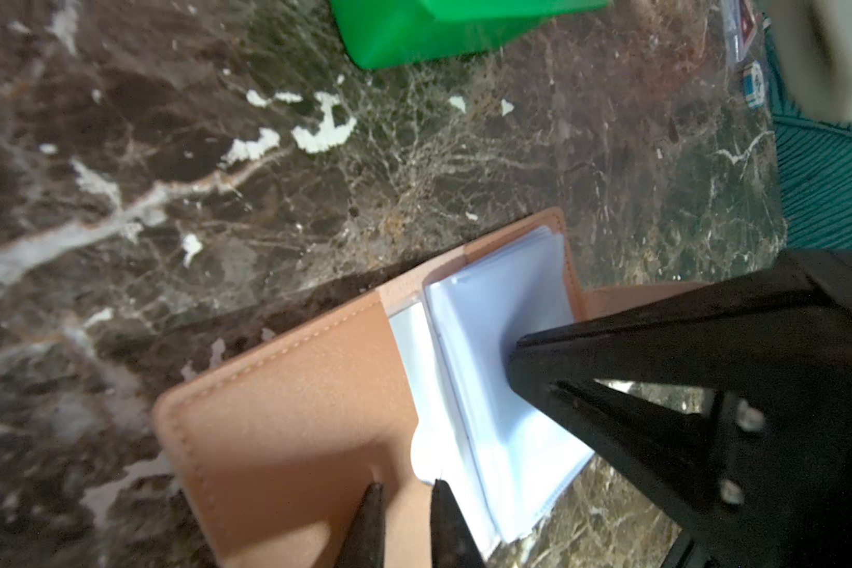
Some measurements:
What is the lateral distance, with direction, from the gripper tips to the bluish plastic sleeves at (499, 323)? I need it in centimeters. Round it. Don't use digits. Right: four centimetres.
Vertical offset of the bluish plastic sleeves at (499, 323) w.r.t. gripper axis, end-effector frame. I need it in centimeters. Round it. Don't use digits. Up: two centimetres.
